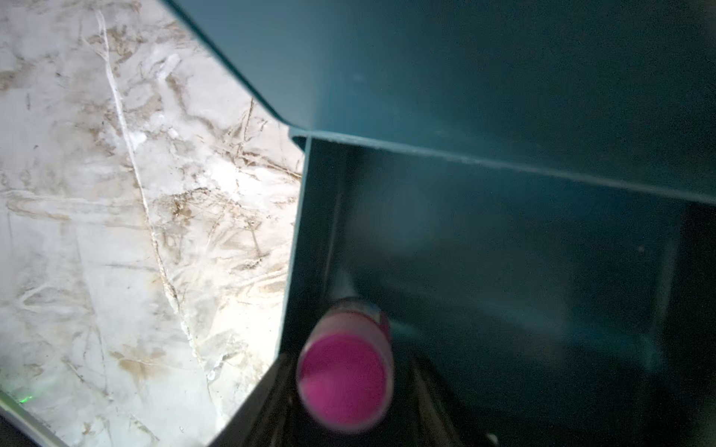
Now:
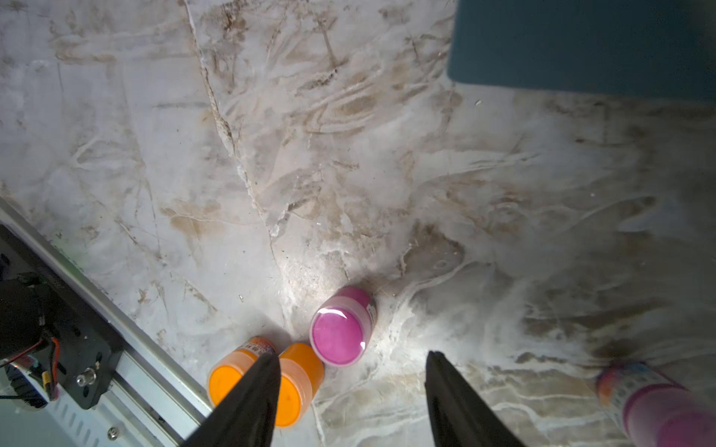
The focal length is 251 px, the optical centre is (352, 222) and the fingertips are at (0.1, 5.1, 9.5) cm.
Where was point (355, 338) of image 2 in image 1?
out of view
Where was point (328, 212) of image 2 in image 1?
[253, 363]
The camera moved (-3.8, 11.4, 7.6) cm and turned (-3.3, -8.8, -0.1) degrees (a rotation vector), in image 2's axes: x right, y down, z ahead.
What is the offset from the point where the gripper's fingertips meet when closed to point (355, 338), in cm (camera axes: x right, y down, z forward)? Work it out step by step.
Same point in image 1: out of view, so can't triangulate
Depth by eye ≈ 13.3 cm
Right of the camera ≈ 0.1 cm
Down from the camera ≈ 5.8 cm
Offset = (right, down, depth) - fingertips = (0.1, 5.8, 13.3) - (0.1, 5.1, 9.5) = (0.0, 0.7, 3.8) cm
Between the fingers? no
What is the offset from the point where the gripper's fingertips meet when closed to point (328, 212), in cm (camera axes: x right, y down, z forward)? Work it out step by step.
Same point in image 1: (253, 363)
Lens distortion: small, but non-square pixels can throw off triangulation
Depth by eye ≈ 17.2 cm
Right of the camera = (x - centre x) · depth / focal length = (328 - 352) · 17.2 / 251 = -1.6 cm
Down from the camera = (y - centre y) · depth / focal length = (212 - 222) · 17.2 / 251 = -0.7 cm
Offset = (right, down, depth) - fingertips = (-1.6, -0.7, 17.2) - (0.1, 5.1, 9.5) = (-1.7, -5.8, 7.7) cm
Between the fingers? no
